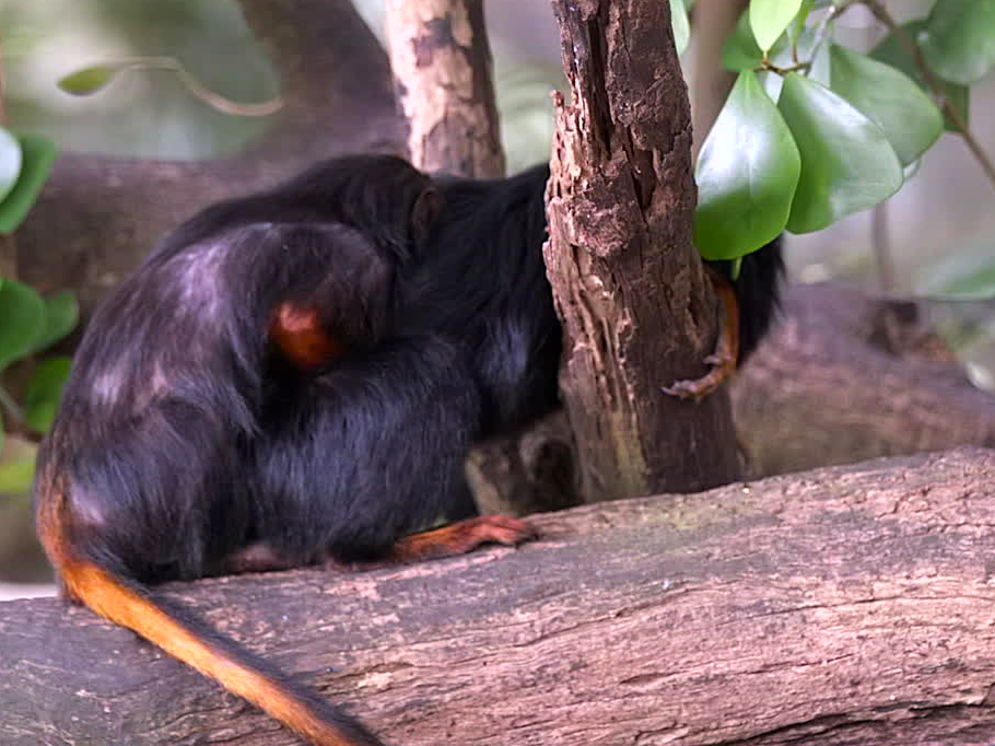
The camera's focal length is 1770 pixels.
Operator: How much length does the green leaf at pixel (744, 174) have?
Robot: End to end, the green leaf at pixel (744, 174) spans about 5.4 cm.
Operator: how far away is the green leaf at pixel (744, 174) from the camera in this shot
Robot: The estimated depth of the green leaf at pixel (744, 174) from the camera is 51.3 cm.
